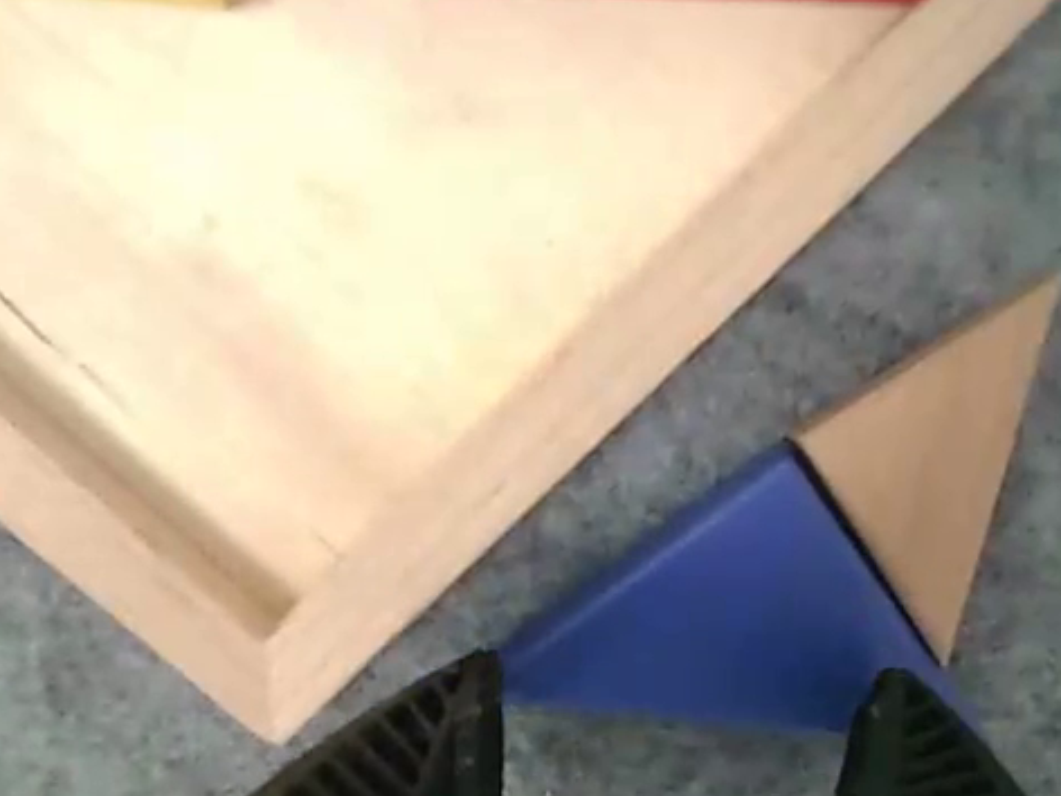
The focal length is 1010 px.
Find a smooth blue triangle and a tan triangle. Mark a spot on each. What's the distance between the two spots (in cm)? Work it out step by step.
Smooth blue triangle: pixel (749, 614), depth ≈ 12.1 cm
Tan triangle: pixel (913, 455), depth ≈ 11.9 cm
Offset in the image plane ≈ 2.7 cm
Depth offset = 12.1 − 11.9 = 0.2 cm
Distance = √(offset in the image plane² + depth offset²) = √(2.7² + 0.2²) = 2.7 cm
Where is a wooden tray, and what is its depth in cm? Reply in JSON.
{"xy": [259, 297], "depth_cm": 11.5}
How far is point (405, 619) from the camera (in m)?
0.118
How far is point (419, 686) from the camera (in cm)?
11.3
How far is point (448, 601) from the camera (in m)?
0.127
